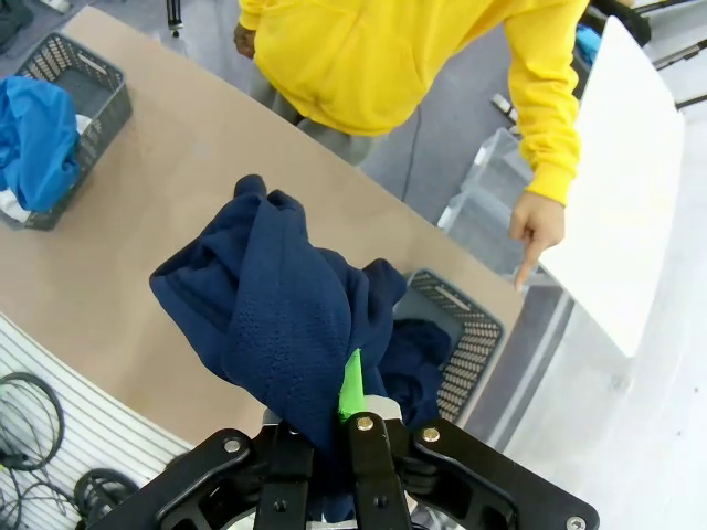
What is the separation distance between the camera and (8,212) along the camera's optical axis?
0.466m

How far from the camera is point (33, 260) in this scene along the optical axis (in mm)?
561

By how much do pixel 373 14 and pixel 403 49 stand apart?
3.03 inches

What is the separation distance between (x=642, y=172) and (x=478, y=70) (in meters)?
1.198

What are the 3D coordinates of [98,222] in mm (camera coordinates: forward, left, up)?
(603, 445, 92)

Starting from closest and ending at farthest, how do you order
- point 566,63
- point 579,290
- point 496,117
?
point 566,63 → point 579,290 → point 496,117

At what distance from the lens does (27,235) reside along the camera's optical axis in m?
0.557

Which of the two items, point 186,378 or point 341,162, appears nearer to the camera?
point 186,378

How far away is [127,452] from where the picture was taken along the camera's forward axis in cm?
72.6

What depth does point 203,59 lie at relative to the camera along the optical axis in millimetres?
1483

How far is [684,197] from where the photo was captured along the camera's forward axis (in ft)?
5.167

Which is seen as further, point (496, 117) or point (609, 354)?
point (496, 117)

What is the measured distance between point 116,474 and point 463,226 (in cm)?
165.8

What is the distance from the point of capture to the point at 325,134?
2.979 ft

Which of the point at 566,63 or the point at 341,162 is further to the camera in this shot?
the point at 341,162

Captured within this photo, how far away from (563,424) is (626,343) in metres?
0.781

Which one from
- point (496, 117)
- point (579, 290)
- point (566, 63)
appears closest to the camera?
point (566, 63)

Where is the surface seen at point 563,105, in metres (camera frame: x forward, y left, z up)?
(0.564, -0.349, 0.281)

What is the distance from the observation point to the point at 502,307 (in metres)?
0.846

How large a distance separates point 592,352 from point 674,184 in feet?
2.959

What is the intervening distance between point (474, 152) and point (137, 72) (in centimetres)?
164.2

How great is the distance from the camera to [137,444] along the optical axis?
73.5cm

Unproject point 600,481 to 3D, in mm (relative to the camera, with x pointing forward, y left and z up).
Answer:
(1250, -992, -832)
